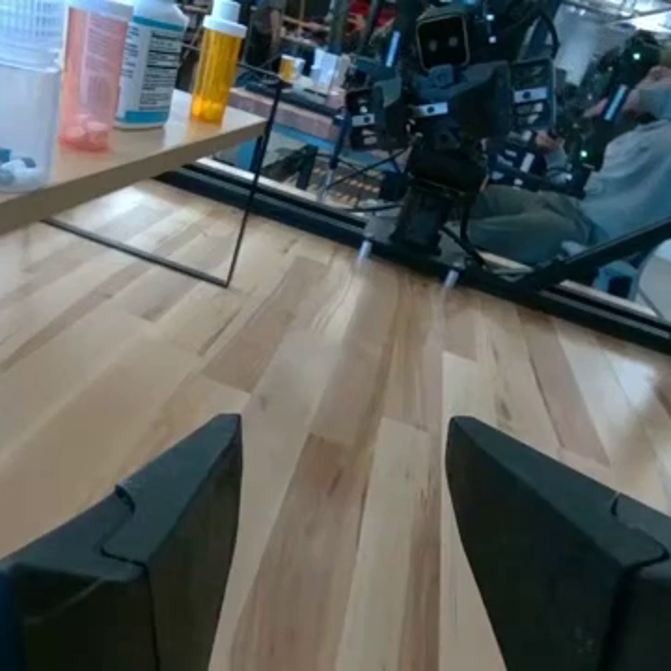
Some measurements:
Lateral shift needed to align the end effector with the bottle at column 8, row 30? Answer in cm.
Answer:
9.6 centimeters to the left
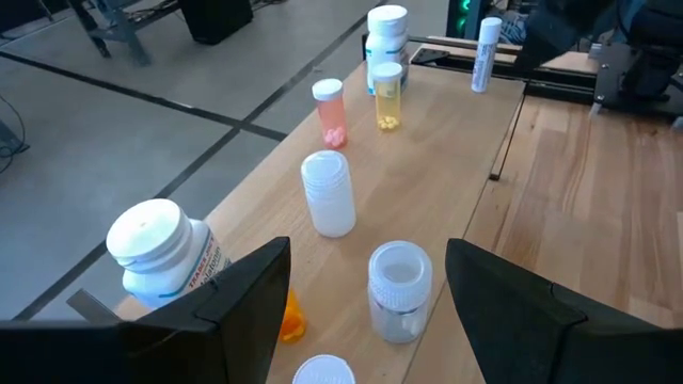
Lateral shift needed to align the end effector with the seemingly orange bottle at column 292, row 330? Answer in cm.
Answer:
4.2 centimeters to the left
